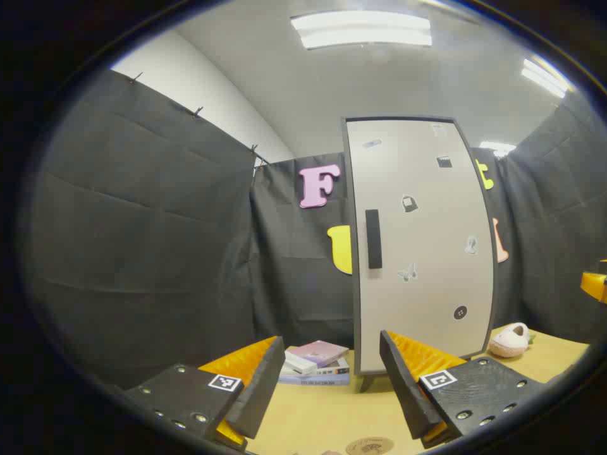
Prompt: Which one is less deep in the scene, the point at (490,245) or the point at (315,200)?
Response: point at (490,245)

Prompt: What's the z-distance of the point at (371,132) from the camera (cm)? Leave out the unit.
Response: 53.4

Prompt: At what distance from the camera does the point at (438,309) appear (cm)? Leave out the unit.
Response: 36.2

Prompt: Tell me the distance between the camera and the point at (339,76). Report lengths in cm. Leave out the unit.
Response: 160.5

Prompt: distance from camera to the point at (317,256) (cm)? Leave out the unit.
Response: 112.2

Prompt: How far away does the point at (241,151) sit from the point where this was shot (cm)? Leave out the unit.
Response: 136.9

